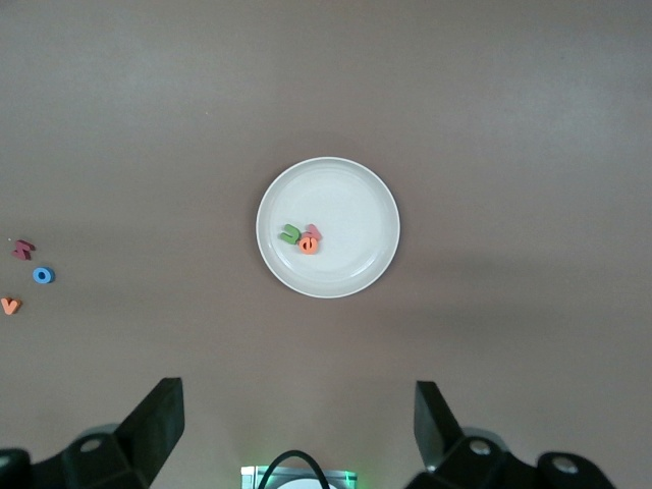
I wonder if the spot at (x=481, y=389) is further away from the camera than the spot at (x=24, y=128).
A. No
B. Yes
B
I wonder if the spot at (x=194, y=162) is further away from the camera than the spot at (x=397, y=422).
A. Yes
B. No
B
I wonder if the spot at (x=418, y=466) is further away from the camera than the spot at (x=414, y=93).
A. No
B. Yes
B
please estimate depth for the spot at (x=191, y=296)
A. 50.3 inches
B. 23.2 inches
B
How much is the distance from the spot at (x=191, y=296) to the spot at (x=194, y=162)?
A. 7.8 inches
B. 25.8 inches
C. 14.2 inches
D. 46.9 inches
A
